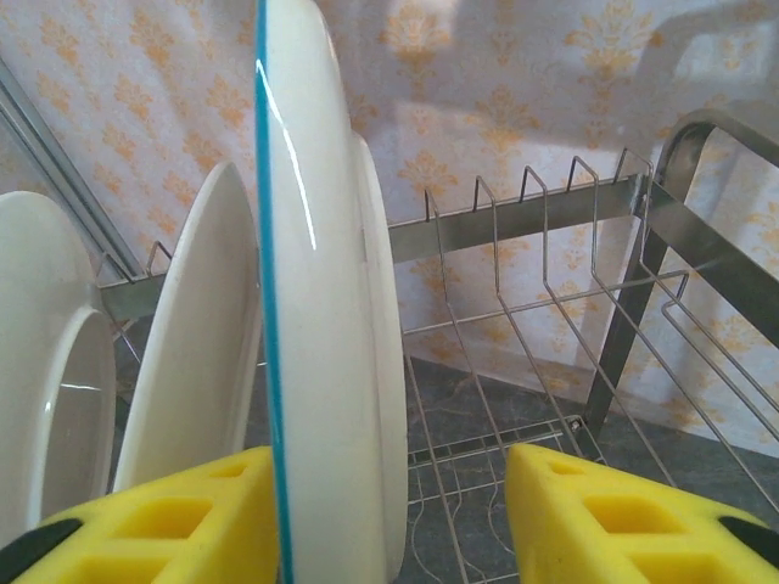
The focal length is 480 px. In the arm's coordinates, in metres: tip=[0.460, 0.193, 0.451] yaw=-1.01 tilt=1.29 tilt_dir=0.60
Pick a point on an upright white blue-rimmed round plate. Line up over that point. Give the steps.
Upright white blue-rimmed round plate: pixel (323, 304)
Going straight down, the gripper lands at: (396, 466)
Error right in the picture ≈ -0.005 m
Error up in the picture ≈ 0.002 m
Picture right, in the arm's axes = (cos(yaw), sin(yaw)) = (cos(-1.01), sin(-1.01)) = (0.532, -0.847)
Picture up, in the arm's axes = (-sin(yaw), cos(yaw)) = (0.847, 0.532)
Move = error right × picture right + error up × picture up = -0.005 × (0.532, -0.847) + 0.002 × (0.847, 0.532) = (-0.001, 0.005) m
New position = tip + move = (0.460, 0.193) + (-0.001, 0.005) = (0.459, 0.198) m
Distance to move = √((-0.001)² + 0.005²) = 0.005 m
Already lined up (within 0.02 m)? 0.005 < 0.02, so yes
